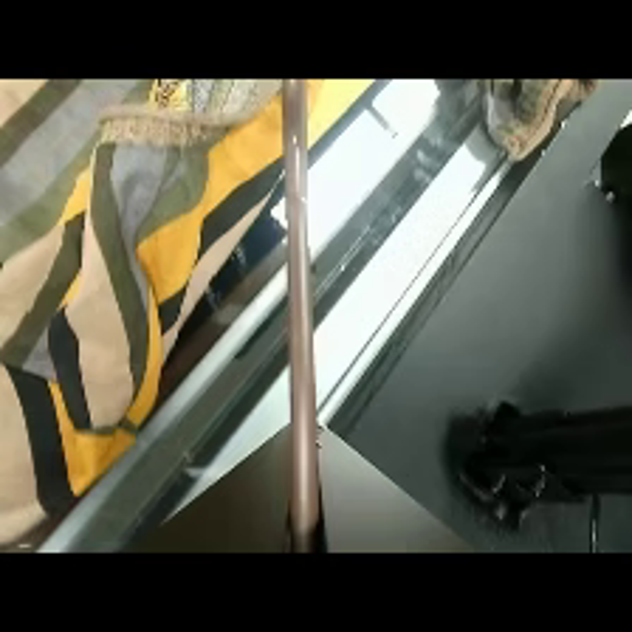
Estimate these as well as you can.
Taking the spot at pixel column 49, row 176 as the reference, the spot at pixel column 464, row 421 is farther away by 2.5 inches.
The distance from the camera to the spot at pixel column 509, row 134 is 20.1 inches.
The depth of the spot at pixel column 339, row 382 is 16.2 inches.
